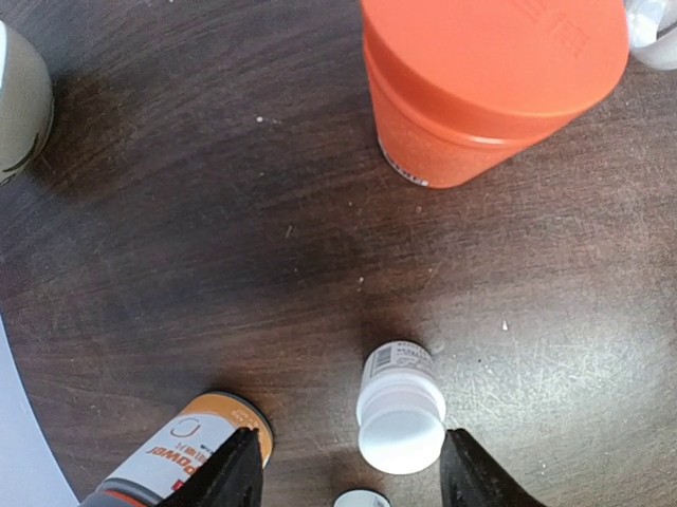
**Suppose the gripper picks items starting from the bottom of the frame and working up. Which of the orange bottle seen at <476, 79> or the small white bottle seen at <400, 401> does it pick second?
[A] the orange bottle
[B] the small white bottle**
A

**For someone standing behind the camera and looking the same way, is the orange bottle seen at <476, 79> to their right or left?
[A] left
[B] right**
B

